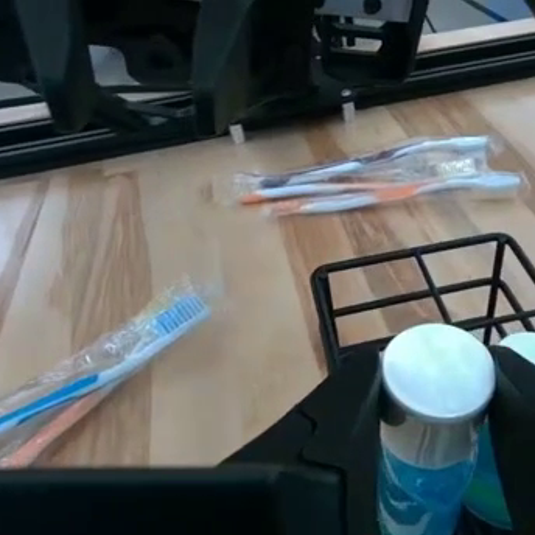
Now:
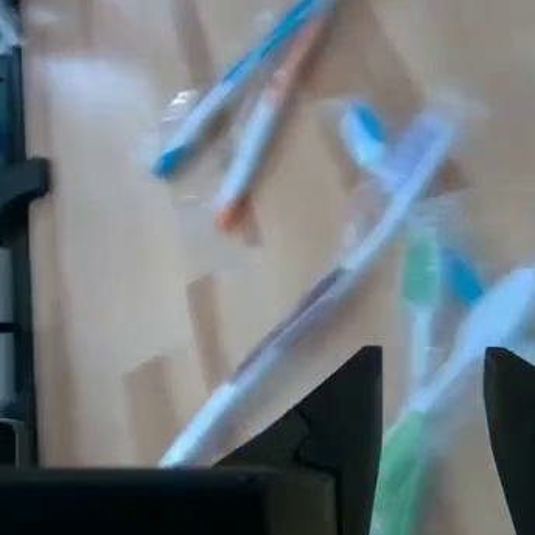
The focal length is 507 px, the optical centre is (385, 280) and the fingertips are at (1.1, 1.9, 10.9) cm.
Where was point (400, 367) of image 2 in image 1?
out of view
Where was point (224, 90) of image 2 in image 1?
out of view
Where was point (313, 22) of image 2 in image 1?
[80, 405]
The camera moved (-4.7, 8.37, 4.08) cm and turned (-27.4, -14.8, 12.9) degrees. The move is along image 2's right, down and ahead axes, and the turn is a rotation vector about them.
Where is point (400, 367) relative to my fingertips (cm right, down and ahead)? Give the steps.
In image 1: out of view, so can't triangulate
Estimated depth ~ 18.4 cm
Right of the camera = (x - centre x) * depth / focal length = (400 - 385) * 18.4 / 507 = 0.5 cm
Down from the camera = (y - centre y) * depth / focal length = (367 - 280) * 18.4 / 507 = 3.2 cm
Offset = (right, down, depth) - fingertips = (0.5, 3.2, 18.4) - (1.1, 1.9, 10.9) = (-0.6, 1.3, 7.5) cm
Would the fingertips close on that exact spot? no
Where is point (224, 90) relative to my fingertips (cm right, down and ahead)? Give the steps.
In image 1: out of view, so can't triangulate
Estimated depth ~ 25.2 cm
Right of the camera = (x - centre x) * depth / focal length = (224 - 385) * 25.2 / 507 = -8.0 cm
Down from the camera = (y - centre y) * depth / focal length = (90 - 280) * 25.2 / 507 = -9.4 cm
Offset = (right, down, depth) - fingertips = (-8.0, -9.4, 25.2) - (1.1, 1.9, 10.9) = (-9.1, -11.3, 14.3) cm
Would the fingertips close on that exact spot? no
